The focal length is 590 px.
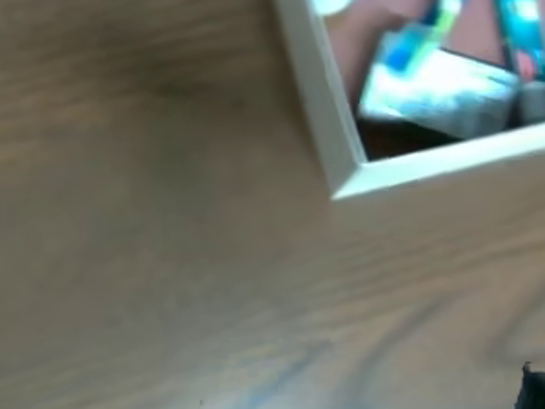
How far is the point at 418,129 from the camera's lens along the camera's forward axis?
0.387 metres

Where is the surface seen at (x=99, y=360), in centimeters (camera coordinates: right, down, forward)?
(-10.6, 9.5, 35.2)

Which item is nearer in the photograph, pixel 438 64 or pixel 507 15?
pixel 438 64

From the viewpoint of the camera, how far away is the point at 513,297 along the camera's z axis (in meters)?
0.378

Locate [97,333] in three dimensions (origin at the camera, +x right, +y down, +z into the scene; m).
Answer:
(-0.108, 0.079, 0.354)

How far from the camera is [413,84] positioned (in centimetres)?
36.5

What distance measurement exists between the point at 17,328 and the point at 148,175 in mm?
124

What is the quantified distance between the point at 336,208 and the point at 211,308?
101 millimetres

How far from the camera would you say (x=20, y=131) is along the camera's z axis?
0.372 metres

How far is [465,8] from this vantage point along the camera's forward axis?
0.409 metres

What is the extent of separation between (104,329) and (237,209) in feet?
0.363

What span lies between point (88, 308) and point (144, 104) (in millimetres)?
135

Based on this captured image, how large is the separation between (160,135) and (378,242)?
0.507 feet

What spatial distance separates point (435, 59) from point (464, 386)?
198 mm

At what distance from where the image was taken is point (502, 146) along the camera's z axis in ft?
1.054

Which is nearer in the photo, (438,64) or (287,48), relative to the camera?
(438,64)

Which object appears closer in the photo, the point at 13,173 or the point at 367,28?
the point at 13,173

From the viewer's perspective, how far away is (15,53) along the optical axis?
381mm

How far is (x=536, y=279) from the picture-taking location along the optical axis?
38.1 centimetres

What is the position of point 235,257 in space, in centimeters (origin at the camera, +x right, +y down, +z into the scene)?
(-2.4, 3.3, 36.9)

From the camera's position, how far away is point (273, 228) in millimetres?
374
